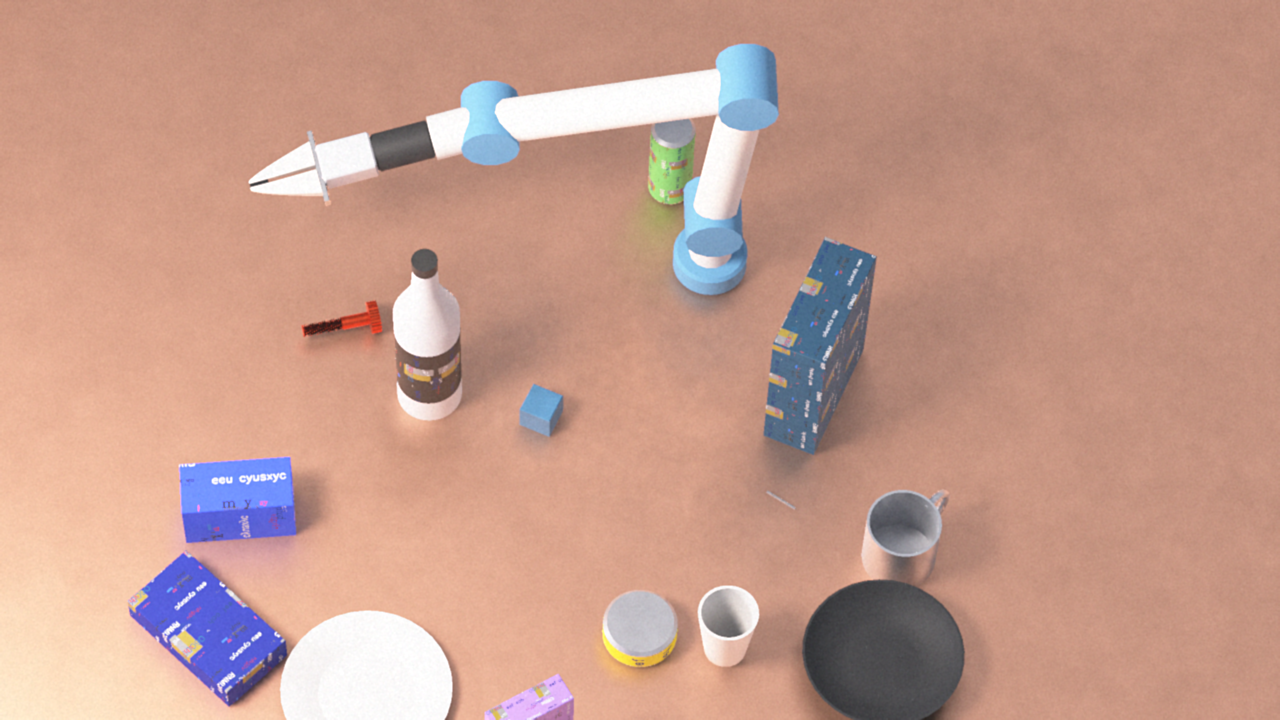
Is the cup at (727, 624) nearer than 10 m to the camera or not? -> yes
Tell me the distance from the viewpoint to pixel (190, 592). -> 4.68 m
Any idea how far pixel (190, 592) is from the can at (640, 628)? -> 0.51 m
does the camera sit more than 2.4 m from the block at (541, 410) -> yes
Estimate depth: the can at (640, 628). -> 4.68 m
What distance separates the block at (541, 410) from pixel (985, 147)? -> 0.67 m
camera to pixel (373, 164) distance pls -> 4.76 m
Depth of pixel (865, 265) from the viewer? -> 4.72 m
